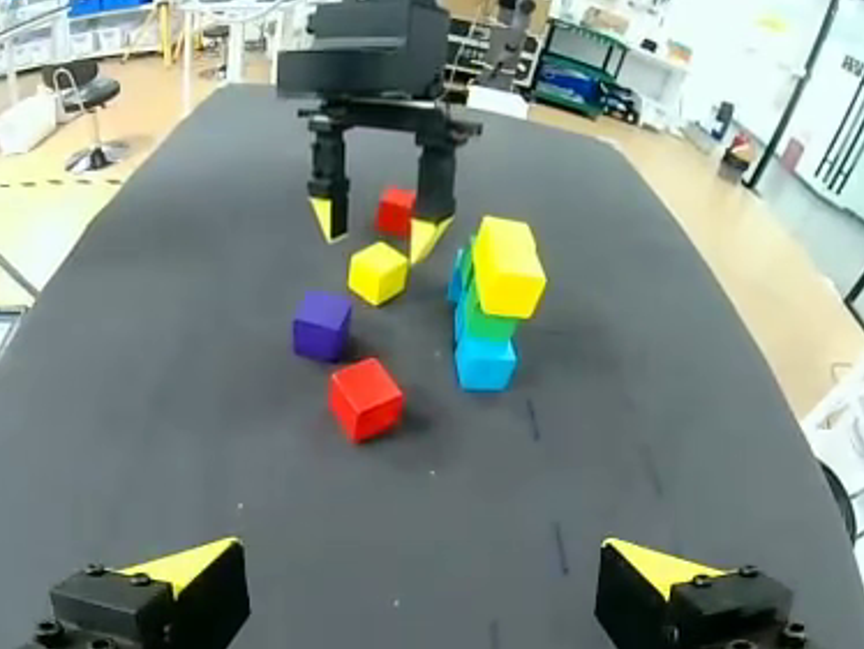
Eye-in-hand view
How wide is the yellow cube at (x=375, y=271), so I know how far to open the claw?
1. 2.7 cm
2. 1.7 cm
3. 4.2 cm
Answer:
3
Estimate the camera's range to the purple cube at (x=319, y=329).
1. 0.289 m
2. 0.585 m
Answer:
1
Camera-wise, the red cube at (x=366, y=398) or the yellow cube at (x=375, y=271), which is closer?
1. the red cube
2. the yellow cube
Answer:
1
